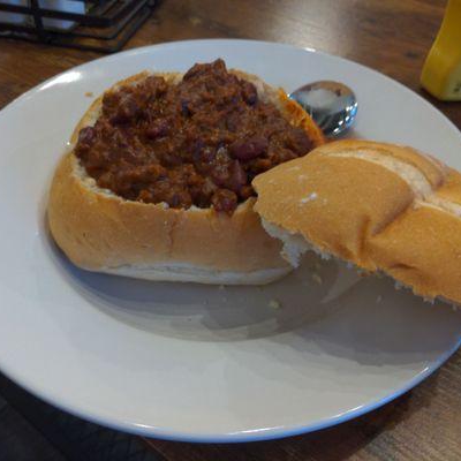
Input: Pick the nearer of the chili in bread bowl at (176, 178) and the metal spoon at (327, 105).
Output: Looks like the chili in bread bowl.
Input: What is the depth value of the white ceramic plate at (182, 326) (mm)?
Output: Depth: 365 mm.
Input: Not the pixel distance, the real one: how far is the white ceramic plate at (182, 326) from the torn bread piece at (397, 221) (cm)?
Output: I get 11.6 cm.
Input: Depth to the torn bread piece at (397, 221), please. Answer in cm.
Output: Somewhere near 31.8 cm.
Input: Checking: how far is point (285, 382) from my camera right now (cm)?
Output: Its depth is about 32.1 cm.
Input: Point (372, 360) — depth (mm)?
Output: It's roughly 325 mm from the lens.
